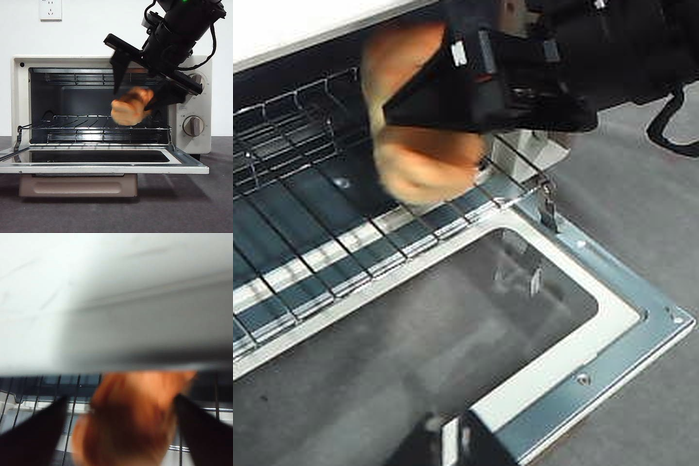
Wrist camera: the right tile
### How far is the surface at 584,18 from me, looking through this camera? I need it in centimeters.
34.3 centimeters

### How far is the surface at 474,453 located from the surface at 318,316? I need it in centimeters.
35.3 centimeters

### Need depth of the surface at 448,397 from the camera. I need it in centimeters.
43.1 centimeters

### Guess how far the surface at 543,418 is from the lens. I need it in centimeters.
38.1 centimeters

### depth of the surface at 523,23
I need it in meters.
0.399 meters

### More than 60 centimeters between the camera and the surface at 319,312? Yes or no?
no

